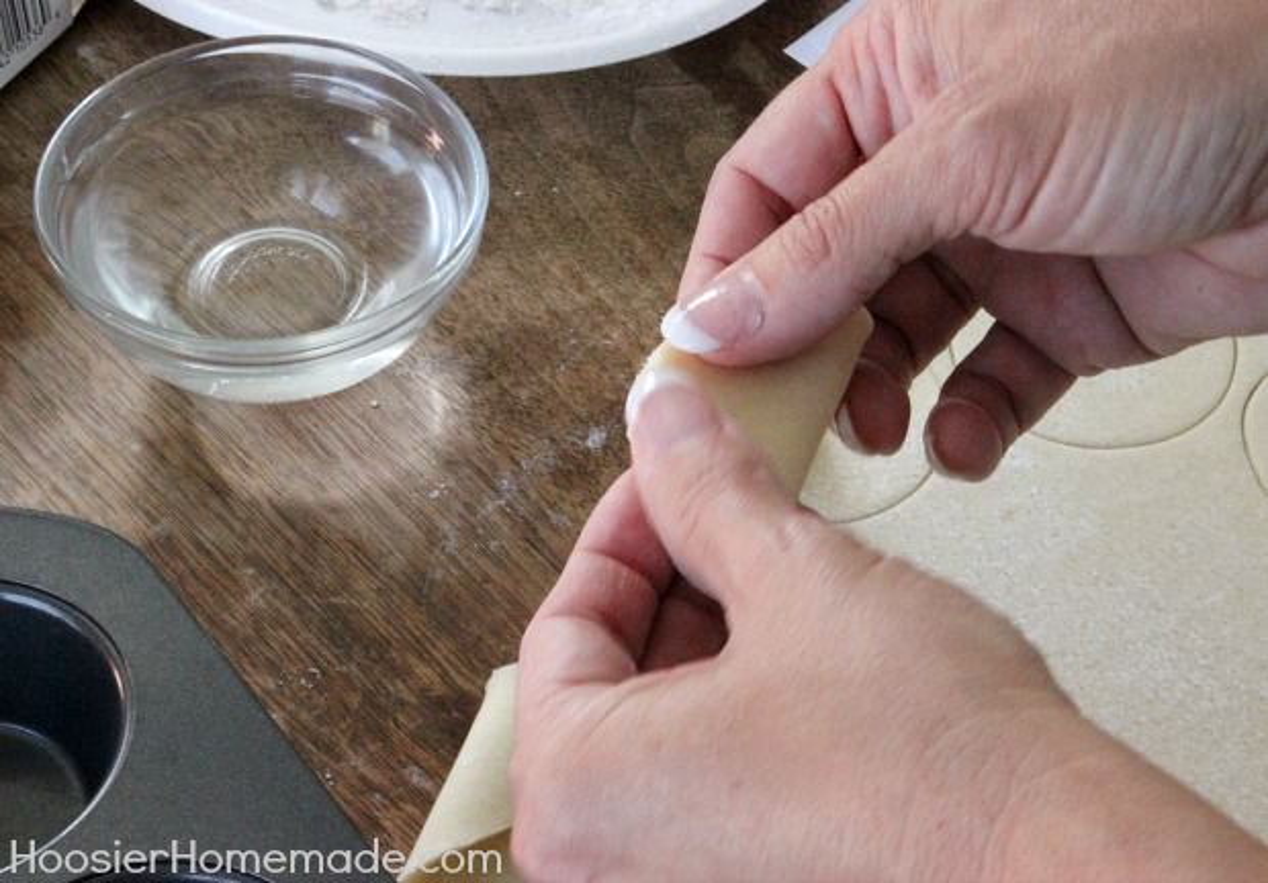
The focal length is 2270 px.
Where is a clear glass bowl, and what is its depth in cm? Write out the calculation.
Location: (264, 213)
Endpoints: (39, 225), (485, 201)
Span in the image = √((485 − 39)² + (225 − 201)²) = 447 px
Actual span ≈ 11.5 cm
Distance = focal length × actual span / span in the image = 2270 × 11.5 / 447 = 58.4 cm
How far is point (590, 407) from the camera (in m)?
0.56
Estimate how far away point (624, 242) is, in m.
0.60
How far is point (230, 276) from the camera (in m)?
0.58
